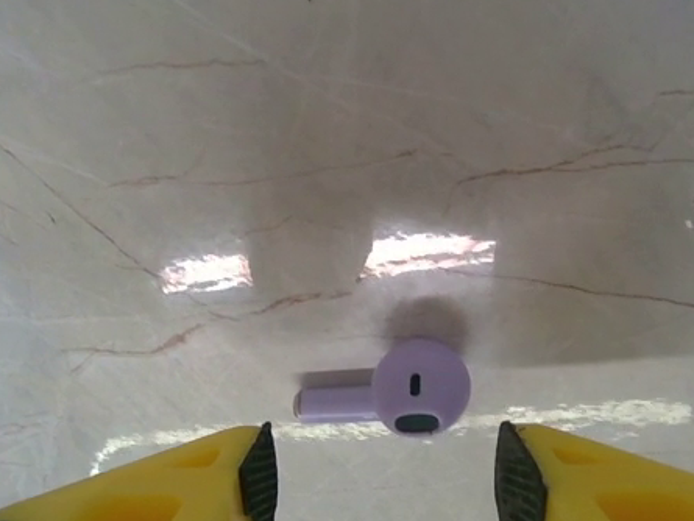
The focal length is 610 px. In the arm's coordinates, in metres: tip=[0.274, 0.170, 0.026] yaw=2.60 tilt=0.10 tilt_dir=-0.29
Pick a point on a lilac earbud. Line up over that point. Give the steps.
Lilac earbud: pixel (418, 390)
Where the gripper would land: (388, 420)
Gap right in the picture ≈ 0.004 m
Gap up in the picture ≈ 0.005 m
Picture right, in the arm's axes = (cos(yaw), sin(yaw)) = (cos(2.60), sin(2.60)) = (-0.857, 0.516)
Picture up, in the arm's axes = (-sin(yaw), cos(yaw)) = (-0.516, -0.857)
Move = gap right × picture right + gap up × picture up = 0.004 × (-0.857, 0.516) + 0.005 × (-0.516, -0.857) = (-0.006, -0.002) m
New position = tip + move = (0.274, 0.170) + (-0.006, -0.002) = (0.268, 0.168) m
Length of the move = √((-0.006)² + (-0.002)²) = 0.006 m
Lined up before moving (within 0.02 m)? 0.006 < 0.02, so yes
